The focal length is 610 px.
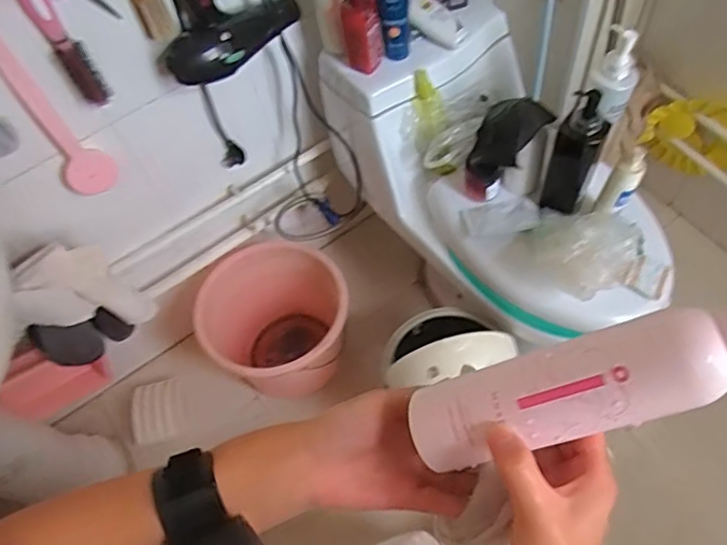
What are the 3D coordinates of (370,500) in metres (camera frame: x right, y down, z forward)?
(0.005, 0.148, 0.394)

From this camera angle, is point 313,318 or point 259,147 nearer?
point 259,147

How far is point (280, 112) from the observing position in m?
1.187

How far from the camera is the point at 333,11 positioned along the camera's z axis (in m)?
1.015

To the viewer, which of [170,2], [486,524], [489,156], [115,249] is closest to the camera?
[486,524]

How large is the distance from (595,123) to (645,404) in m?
0.698

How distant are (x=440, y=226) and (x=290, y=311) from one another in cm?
51.5

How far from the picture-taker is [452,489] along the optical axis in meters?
0.402

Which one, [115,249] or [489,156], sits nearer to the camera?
[489,156]

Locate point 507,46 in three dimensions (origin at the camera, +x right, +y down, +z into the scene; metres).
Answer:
(0.274, -0.429, 1.143)

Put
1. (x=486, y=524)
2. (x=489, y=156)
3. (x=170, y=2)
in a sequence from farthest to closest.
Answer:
(x=489, y=156)
(x=170, y=2)
(x=486, y=524)

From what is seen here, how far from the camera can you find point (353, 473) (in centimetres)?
39.0

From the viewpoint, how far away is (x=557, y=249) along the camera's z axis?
3.067 ft

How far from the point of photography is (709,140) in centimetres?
142.4

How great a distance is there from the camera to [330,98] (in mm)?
1143

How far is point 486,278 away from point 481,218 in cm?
13.5

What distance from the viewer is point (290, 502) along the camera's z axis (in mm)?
377

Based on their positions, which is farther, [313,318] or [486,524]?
[313,318]

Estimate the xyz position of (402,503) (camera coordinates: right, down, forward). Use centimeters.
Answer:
(2.6, 15.2, 39.9)

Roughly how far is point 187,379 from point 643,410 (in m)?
1.341

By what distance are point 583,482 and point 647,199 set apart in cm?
156.3

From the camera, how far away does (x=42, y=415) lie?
49.59 inches

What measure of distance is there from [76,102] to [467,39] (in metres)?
0.647
